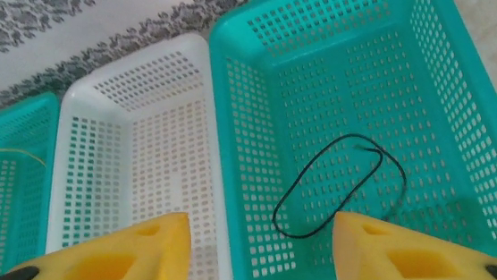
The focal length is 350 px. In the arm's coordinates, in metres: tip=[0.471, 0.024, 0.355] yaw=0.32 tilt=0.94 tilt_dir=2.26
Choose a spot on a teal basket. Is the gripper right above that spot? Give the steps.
Teal basket: at (359, 47)
Where the gripper would land: (400, 240)
Gap right in the picture ≈ -0.013 m
Gap up in the picture ≈ 0.233 m
Picture right, in the arm's axes = (cos(yaw), sin(yaw)) = (cos(0.32), sin(0.32)) = (0.949, 0.315)
Picture up, in the arm's axes = (-sin(yaw), cos(yaw)) = (-0.315, 0.949)
Move = gap right × picture right + gap up × picture up = -0.013 × (0.949, 0.315) + 0.233 × (-0.315, 0.949) = (-0.086, 0.217) m
Goal = tip + move = (0.471, 0.024) + (-0.086, 0.217) = (0.385, 0.241) m
Length of the move = √((-0.086)² + 0.217²) = 0.233 m
Lined up (within 0.02 m)? 0.233 ≥ 0.02, so no
